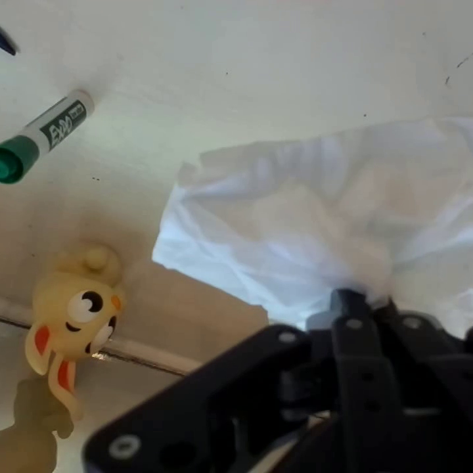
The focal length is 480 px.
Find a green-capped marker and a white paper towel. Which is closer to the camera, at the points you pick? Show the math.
Green-capped marker: pixel (10, 158), depth ≈ 22.6 cm
White paper towel: pixel (422, 212), depth ≈ 14.3 cm
Compare the depths: 14.3 < 22.6
Answer: white paper towel
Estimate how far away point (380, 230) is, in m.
0.145
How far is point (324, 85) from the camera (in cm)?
33.5
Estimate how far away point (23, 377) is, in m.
0.466
